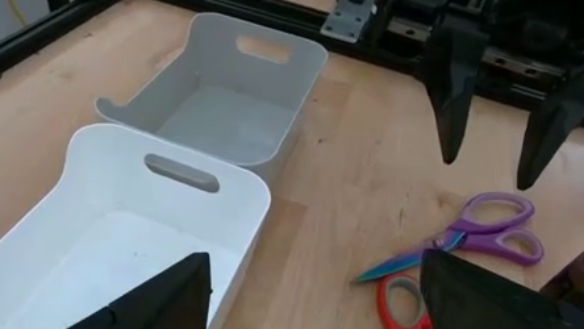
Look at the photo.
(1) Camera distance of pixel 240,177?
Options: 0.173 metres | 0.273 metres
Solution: 0.273 metres
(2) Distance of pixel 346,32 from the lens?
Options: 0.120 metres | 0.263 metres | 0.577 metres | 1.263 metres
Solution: 0.577 metres
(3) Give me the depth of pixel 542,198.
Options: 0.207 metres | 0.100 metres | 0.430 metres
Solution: 0.430 metres
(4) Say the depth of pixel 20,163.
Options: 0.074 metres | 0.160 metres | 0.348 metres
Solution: 0.348 metres
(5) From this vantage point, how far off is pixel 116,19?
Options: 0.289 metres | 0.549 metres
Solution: 0.549 metres
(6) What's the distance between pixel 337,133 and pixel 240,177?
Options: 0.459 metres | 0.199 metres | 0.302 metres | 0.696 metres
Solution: 0.199 metres
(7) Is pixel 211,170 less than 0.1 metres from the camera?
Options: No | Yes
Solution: No
